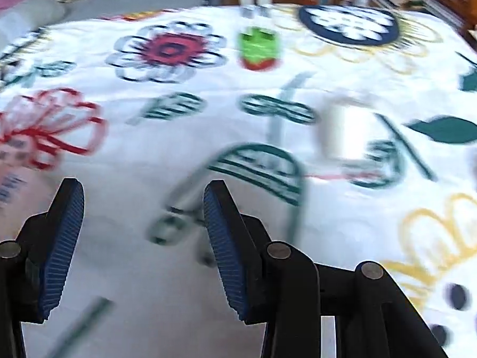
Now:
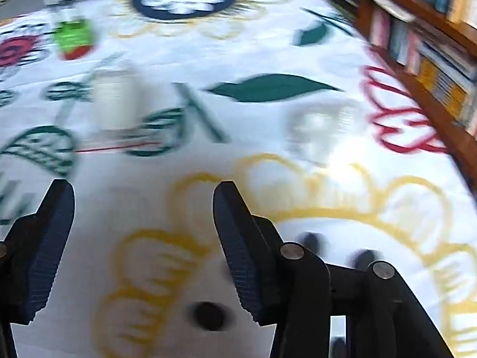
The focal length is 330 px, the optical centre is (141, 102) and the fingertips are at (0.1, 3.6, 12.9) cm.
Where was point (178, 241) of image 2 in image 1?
[411, 272]
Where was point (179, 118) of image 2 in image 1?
[393, 152]
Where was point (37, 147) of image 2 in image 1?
[254, 167]
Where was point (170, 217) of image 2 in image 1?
[403, 249]
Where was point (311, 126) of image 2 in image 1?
out of view
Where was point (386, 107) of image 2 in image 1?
out of view
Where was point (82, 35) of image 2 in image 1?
[273, 47]
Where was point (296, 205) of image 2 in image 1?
out of view
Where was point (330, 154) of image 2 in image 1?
out of view
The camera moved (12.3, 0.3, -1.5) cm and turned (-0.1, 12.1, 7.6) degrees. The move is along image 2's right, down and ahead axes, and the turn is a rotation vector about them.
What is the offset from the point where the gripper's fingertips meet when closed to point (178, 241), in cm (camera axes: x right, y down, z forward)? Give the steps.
Match in image 1: (411, 272)
Lens distortion: too large to triangulate
Depth ≈ 17.2 cm
Right of the camera ≈ 2.1 cm
Down from the camera ≈ 7.8 cm
From the fingertips = (right, down, depth) − fingertips = (2.1, 7.8, 17.2) − (0.1, 3.6, 12.9) = (2.0, 4.2, 4.3) cm
Between the fingers? no
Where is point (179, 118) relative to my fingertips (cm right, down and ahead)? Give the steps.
Match in image 1: (393, 152)
Lens distortion: too large to triangulate
Depth ≈ 25.1 cm
Right of the camera = (x − centre x) × depth ÷ focal length = (179 − 141) × 25.1 ÷ 330 = 2.9 cm
Down from the camera = (y − centre y) × depth ÷ focal length = (118 − 102) × 25.1 ÷ 330 = 1.2 cm
From the fingertips = (right, down, depth) − fingertips = (2.9, 1.2, 25.1) − (0.1, 3.6, 12.9) = (2.8, -2.4, 12.2) cm
Between the fingers? no
